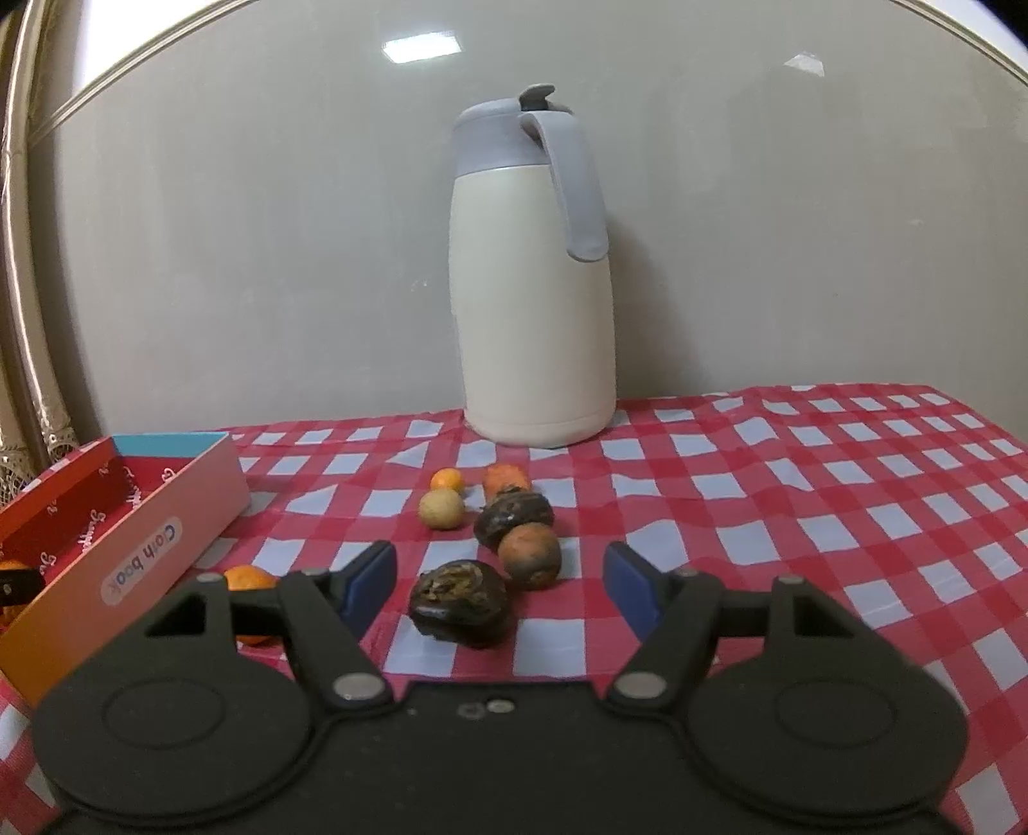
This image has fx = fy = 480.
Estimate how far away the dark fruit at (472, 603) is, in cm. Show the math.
Physical size ≈ 4.4 cm
Opposite edges: (413, 588), (512, 614)
Apparent size = sqrt((512 - 413)^2 + (614 - 588)^2) = 102 px
Distance = focal length * physical size / apparent size = 480 * 4.4 / 102 = 20.7 cm
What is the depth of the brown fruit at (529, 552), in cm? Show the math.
Physical size ≈ 3.2 cm
Opposite edges: (522, 524), (538, 589)
Apparent size = sqrt((538 - 522)^2 + (589 - 524)^2) = 67 px
Distance = focal length * physical size / apparent size = 480 * 3.2 / 67 = 22.9 cm
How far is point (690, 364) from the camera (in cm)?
47.2
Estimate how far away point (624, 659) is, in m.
0.180
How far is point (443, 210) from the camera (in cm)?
43.6
